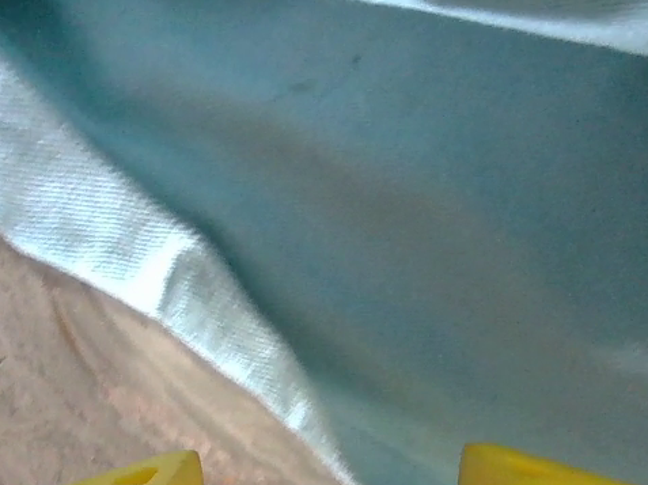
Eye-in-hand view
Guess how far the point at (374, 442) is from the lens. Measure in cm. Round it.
Roughly 14 cm.
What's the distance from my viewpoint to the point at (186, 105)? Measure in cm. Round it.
Roughly 15 cm.
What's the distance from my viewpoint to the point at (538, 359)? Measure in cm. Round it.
Roughly 13 cm.
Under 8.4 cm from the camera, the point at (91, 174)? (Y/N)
N.
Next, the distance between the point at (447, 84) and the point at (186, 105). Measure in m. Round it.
Roughly 0.07 m.
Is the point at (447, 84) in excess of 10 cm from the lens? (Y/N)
Y.
